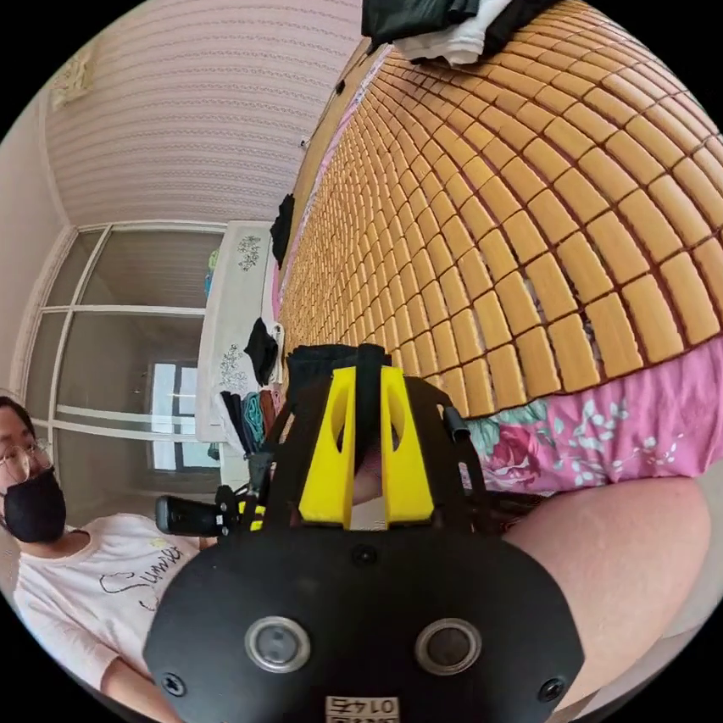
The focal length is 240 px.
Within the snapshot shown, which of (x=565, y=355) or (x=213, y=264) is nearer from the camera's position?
(x=565, y=355)

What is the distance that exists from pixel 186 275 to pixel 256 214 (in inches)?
27.86

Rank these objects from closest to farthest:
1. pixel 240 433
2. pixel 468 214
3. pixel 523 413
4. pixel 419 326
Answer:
pixel 523 413 < pixel 468 214 < pixel 419 326 < pixel 240 433

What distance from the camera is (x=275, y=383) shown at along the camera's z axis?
1.016m

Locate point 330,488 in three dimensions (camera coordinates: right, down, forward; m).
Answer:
(-0.009, 0.037, 0.063)

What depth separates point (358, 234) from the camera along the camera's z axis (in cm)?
31.3

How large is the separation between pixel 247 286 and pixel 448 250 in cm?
159.9

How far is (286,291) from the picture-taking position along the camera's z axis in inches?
39.34

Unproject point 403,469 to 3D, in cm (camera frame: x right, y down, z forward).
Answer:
(1.3, 3.3, 6.8)

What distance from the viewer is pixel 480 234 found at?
13.2cm

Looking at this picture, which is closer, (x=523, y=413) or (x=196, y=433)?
(x=523, y=413)

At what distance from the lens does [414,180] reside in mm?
193

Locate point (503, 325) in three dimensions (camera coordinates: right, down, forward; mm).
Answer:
(81, -21, 120)

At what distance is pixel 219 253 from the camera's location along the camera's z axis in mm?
1438

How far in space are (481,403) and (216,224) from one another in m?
2.188

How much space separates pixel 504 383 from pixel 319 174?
0.853 metres

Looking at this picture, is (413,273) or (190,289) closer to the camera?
(413,273)

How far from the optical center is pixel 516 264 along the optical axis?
110 millimetres

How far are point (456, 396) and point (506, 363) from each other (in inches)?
1.70

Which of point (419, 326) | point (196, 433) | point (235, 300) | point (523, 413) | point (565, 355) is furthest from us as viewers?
point (235, 300)

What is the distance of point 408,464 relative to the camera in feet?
0.228

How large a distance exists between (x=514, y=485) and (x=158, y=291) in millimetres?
2141

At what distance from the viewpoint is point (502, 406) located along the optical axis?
4.68 inches
